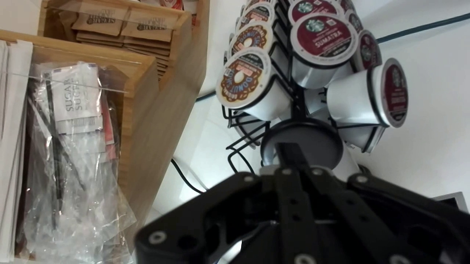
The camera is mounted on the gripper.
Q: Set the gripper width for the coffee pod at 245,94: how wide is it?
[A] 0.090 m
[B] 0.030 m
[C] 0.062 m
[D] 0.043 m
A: D
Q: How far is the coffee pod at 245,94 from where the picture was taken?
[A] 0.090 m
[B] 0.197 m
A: B
